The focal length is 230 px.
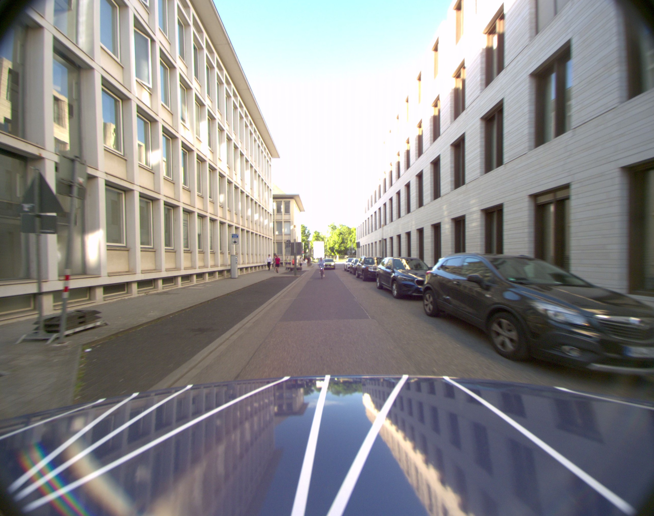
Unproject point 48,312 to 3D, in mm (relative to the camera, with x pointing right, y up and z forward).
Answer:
(-7023, -1305, 5757)

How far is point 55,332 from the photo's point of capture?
3848mm

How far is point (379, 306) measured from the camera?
7.88 metres

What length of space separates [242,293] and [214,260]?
4907 millimetres

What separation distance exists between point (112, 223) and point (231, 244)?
26.6ft

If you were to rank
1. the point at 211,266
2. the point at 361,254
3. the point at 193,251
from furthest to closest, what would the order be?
1. the point at 361,254
2. the point at 211,266
3. the point at 193,251

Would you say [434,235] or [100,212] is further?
[434,235]

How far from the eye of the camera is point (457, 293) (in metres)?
4.64

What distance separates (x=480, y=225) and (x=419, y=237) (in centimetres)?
713

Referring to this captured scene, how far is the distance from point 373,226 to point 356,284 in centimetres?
1991

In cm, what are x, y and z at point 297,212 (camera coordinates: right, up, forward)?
(-562, 893, 4249)

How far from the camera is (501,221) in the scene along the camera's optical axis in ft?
31.1

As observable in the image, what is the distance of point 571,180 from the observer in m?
6.47

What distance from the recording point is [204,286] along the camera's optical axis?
12632 mm

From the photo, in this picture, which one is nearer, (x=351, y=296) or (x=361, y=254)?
(x=351, y=296)

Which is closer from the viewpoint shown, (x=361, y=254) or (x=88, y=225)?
(x=88, y=225)

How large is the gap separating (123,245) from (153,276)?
155cm

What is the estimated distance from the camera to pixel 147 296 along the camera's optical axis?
29.4 ft

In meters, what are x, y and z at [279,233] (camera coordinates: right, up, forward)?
(-7.97, 4.34, 37.45)

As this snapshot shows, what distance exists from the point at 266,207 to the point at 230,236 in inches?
458

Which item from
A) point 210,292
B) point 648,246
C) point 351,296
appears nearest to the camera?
point 648,246

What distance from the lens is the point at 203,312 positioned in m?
7.34

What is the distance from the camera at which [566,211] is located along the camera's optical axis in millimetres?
7056
